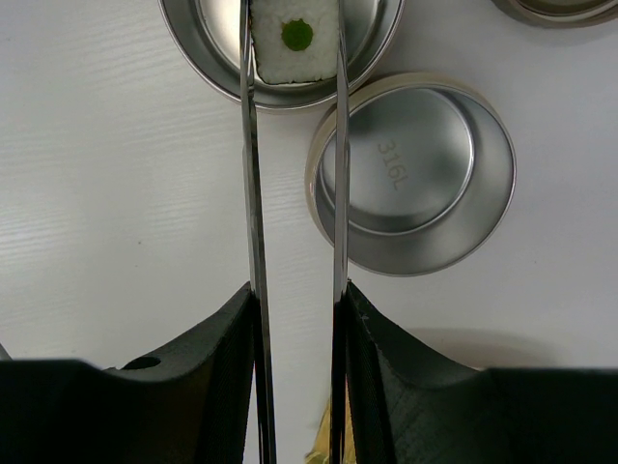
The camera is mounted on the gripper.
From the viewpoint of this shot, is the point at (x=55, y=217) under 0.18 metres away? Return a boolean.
False
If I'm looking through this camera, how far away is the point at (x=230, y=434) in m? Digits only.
0.07
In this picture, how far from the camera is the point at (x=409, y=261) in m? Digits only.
0.24
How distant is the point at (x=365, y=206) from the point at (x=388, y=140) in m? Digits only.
0.05
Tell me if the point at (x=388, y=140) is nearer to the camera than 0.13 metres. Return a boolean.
False
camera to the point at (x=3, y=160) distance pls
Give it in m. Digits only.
0.25
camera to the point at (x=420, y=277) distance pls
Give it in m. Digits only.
0.29
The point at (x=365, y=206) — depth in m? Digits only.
0.26
